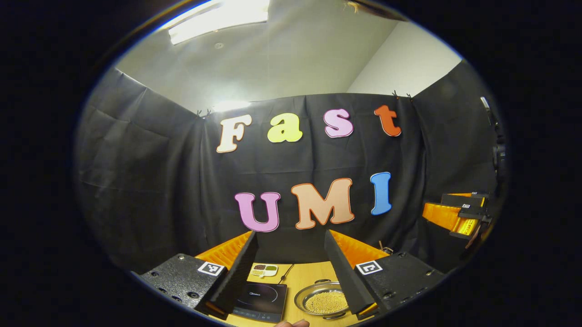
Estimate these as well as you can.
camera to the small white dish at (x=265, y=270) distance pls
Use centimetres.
Close to 67.1 centimetres.

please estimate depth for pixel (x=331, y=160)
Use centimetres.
80.4 centimetres or so.

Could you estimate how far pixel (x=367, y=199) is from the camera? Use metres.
Estimated at 0.732 metres.

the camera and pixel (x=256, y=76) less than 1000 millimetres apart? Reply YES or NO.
NO

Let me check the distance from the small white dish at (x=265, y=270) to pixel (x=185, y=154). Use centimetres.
That's roughly 104.9 centimetres.

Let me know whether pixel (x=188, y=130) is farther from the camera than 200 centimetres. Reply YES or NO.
NO

